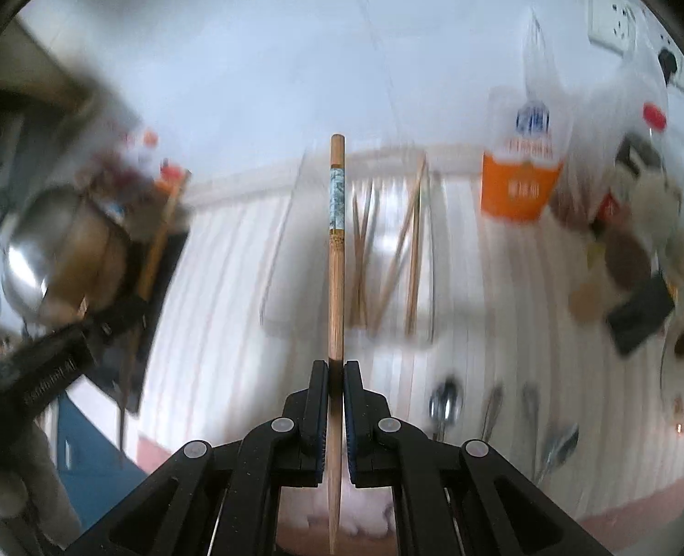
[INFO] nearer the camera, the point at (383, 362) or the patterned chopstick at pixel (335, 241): The patterned chopstick at pixel (335, 241).
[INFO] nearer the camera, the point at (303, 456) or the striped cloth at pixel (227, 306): The point at (303, 456).
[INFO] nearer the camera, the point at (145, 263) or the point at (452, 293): The point at (452, 293).
